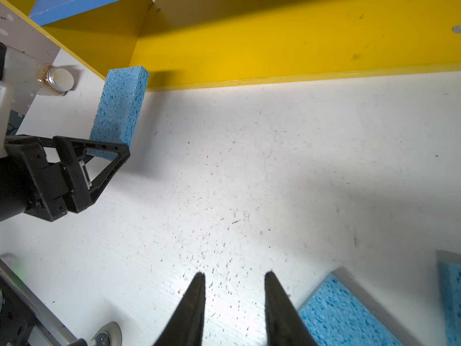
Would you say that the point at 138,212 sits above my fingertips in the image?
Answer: Yes.
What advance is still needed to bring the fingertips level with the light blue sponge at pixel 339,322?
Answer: Close to 0.028 m.
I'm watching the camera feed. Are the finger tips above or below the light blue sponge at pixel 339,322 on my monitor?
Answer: In the 2D image, the finger tips are above the light blue sponge at pixel 339,322.
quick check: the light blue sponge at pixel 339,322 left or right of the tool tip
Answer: Right, I think.
